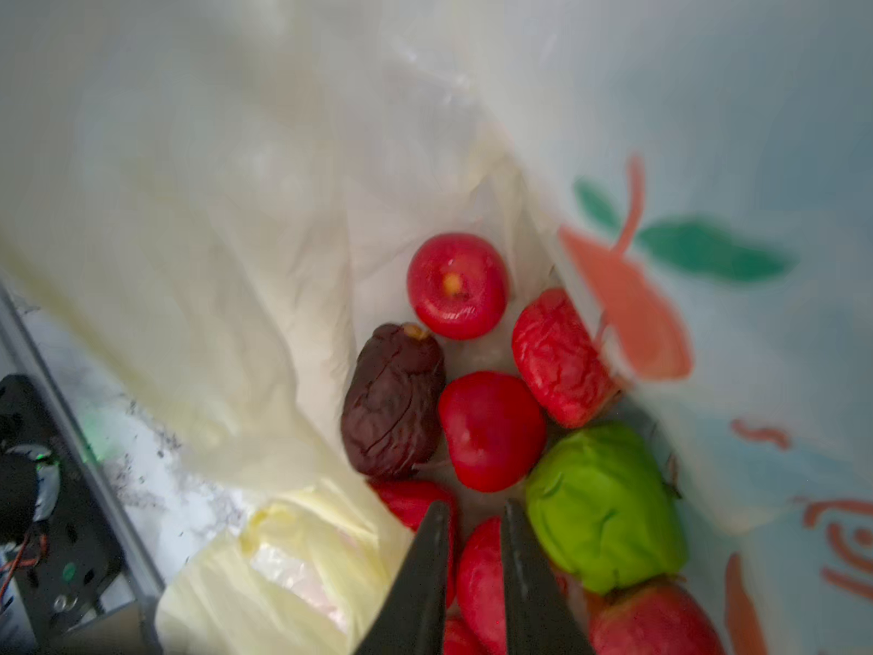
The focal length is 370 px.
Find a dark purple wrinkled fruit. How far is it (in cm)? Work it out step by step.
Location: (390, 419)
Edges: (345, 397), (436, 405)
Size in the image = sqrt((436 - 345)^2 + (405 - 397)^2) = 91 px
True size: about 4.9 cm
Depth = focal length * true size / size in the image = 370 * 4.9 / 91 = 19.9 cm
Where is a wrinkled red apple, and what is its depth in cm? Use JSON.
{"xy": [656, 621], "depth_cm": 15.1}
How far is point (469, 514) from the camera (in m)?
0.211
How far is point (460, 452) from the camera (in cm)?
18.2
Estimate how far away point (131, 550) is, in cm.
27.2
